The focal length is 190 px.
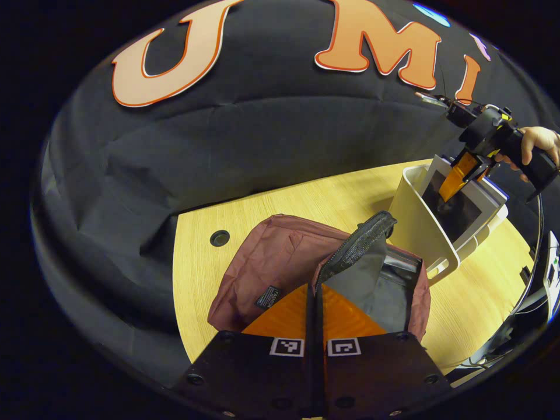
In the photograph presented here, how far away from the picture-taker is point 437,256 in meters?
0.252

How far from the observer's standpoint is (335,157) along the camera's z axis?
52.6 cm

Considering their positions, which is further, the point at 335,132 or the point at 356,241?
the point at 335,132

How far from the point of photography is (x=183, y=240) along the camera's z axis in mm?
500

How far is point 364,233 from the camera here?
0.494 feet

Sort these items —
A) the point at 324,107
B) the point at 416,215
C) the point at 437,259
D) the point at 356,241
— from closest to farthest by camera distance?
the point at 356,241
the point at 437,259
the point at 416,215
the point at 324,107

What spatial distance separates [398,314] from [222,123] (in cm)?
53.8

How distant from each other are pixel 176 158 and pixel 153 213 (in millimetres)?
225

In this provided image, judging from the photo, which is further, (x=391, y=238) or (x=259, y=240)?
(x=391, y=238)

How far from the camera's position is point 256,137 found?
0.409 metres

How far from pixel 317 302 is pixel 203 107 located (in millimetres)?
410

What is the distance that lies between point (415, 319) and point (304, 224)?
0.951 feet

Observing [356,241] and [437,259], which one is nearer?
[356,241]

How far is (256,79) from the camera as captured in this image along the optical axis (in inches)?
10.93

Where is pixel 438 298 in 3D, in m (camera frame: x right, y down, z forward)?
(0.347, 0.231, 0.260)

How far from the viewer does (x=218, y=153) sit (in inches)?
16.52

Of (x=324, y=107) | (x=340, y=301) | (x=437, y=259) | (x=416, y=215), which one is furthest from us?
(x=324, y=107)

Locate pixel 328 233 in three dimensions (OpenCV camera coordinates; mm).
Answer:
(93, 51, 347)

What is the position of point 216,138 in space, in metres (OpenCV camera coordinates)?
(-0.150, -0.183, 0.383)

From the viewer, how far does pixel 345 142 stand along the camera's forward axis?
477 millimetres

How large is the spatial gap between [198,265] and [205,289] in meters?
0.079

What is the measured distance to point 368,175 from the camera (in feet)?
2.032

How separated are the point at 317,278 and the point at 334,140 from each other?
1.455 feet
